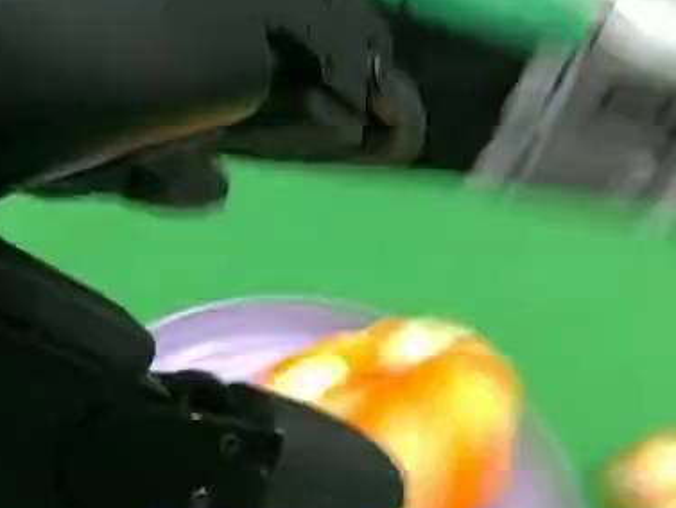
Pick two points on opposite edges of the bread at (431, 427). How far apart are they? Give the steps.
Real size ≈ 10.5 cm
Edges: (352, 332), (492, 500)
Apparent size = √((492 − 352)² + (500 − 332)²) = 219 px
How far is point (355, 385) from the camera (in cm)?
31.2
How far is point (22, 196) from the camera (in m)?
0.427
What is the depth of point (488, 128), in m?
1.033
